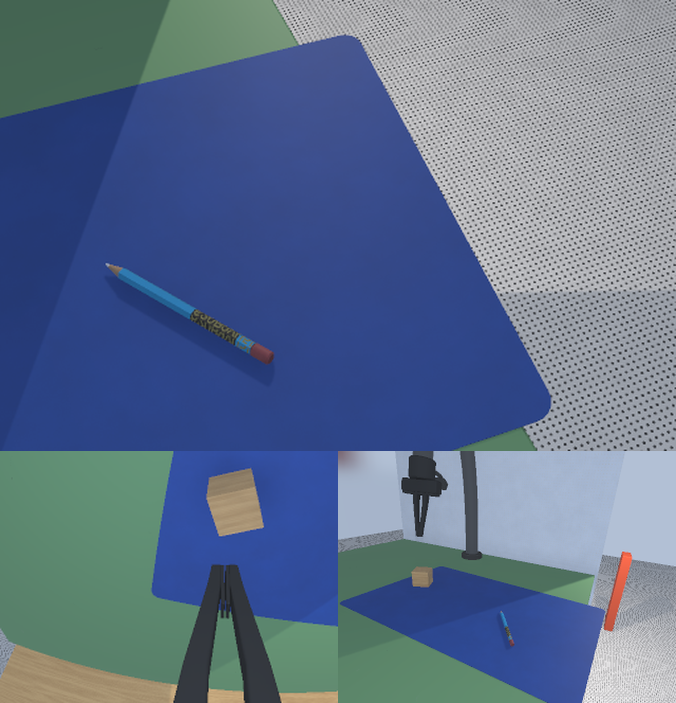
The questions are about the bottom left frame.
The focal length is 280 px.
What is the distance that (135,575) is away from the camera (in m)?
0.416

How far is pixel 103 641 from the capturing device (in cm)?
57.7

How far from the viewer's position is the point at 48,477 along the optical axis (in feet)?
1.059

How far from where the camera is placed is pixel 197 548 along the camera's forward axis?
358 mm

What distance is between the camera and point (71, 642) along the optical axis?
2.018ft

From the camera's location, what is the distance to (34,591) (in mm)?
501

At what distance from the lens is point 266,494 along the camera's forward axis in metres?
0.287

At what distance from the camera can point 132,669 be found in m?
0.656
